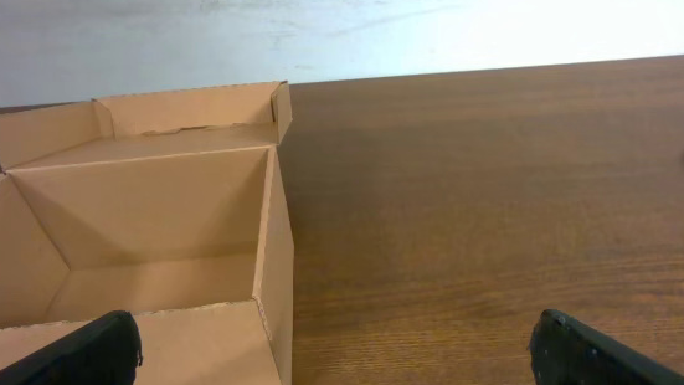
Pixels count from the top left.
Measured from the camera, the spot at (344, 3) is 54.9 centimetres away.
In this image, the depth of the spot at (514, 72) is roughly 59.0 centimetres.
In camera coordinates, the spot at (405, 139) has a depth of 45.8 centimetres.
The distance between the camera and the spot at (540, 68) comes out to 59.2 centimetres.
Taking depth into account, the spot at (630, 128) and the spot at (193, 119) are 47.5 centimetres apart.
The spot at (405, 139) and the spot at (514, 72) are 25.3 centimetres apart.
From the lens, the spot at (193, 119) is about 39.4 centimetres away.
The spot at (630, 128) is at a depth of 45.1 centimetres.
